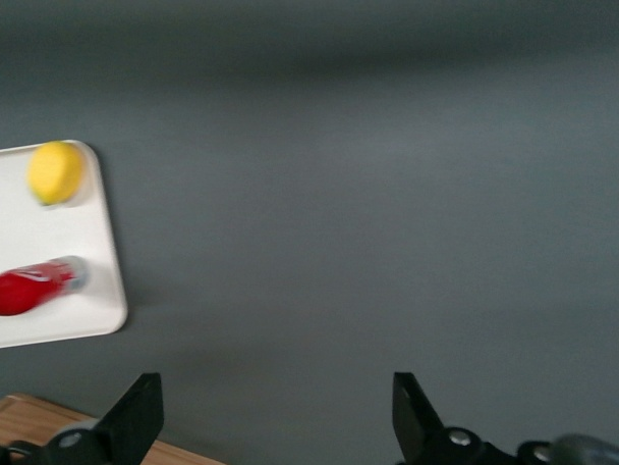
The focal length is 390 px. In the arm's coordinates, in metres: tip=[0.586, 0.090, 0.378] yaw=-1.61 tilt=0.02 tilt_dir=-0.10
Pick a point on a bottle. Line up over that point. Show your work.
Bottle: at (20, 290)
Spot straight below the gripper: (291, 254)
Error right in the image ≈ -0.281 m
Error up in the image ≈ -0.016 m
Image right, in the arm's axes = (cos(yaw), sin(yaw)) = (cos(-1.61), sin(-1.61)) = (-0.039, -0.999)
Image up, in the arm's axes = (-sin(yaw), cos(yaw)) = (0.999, -0.039)
Move = error right · image right + error up · image up = -0.281 · (-0.039, -0.999) + (-0.016) · (0.999, -0.039) = (-0.005, 0.281) m
Goal = tip + move = (0.586, 0.090) + (-0.005, 0.281) = (0.581, 0.371) m
Distance to move = √((-0.005)² + 0.281²) = 0.281 m
Lined up before moving (within 0.02 m)? 0.281 ≥ 0.02, so no
